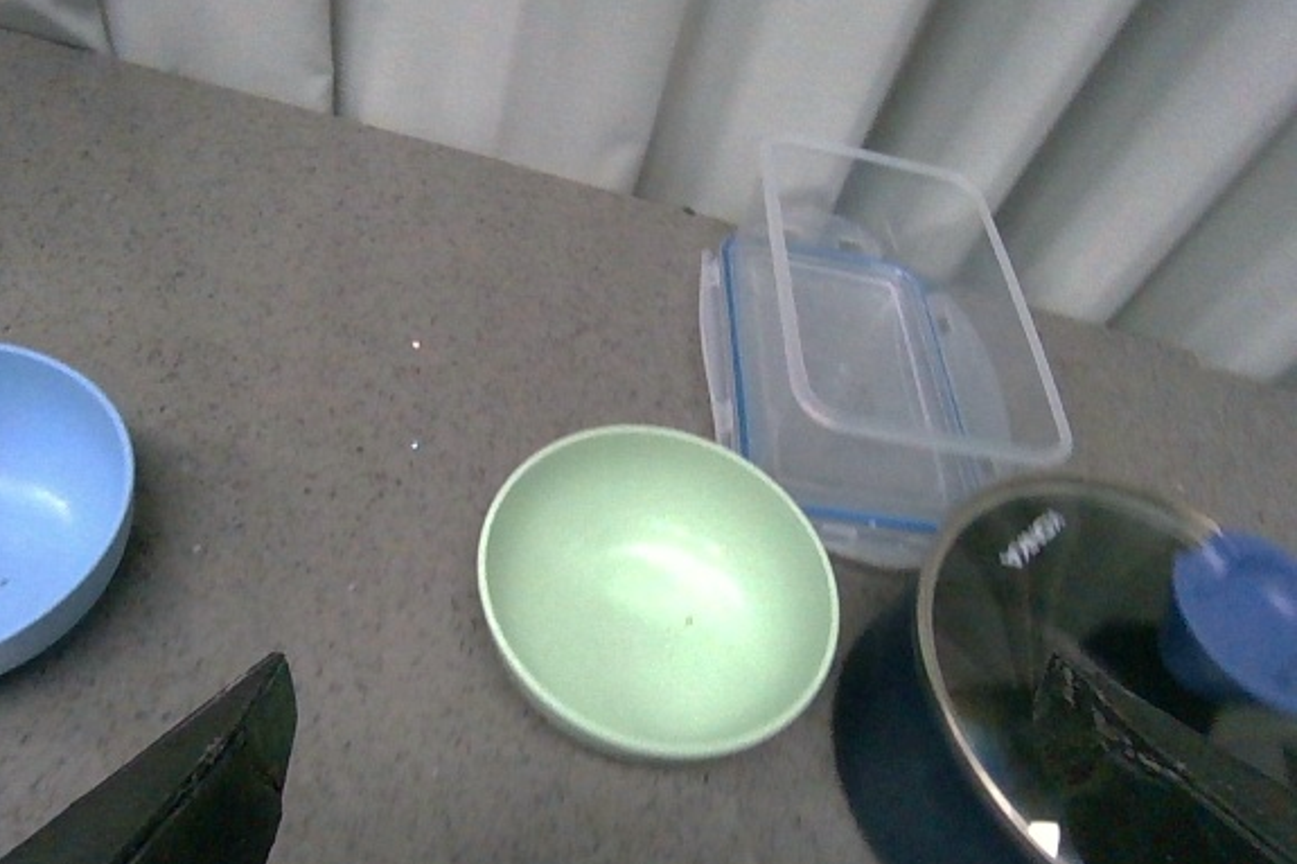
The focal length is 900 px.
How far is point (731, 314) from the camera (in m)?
0.478
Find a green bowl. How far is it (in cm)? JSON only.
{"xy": [657, 587], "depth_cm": 37.3}
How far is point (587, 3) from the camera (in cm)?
45.9
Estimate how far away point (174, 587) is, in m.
0.342
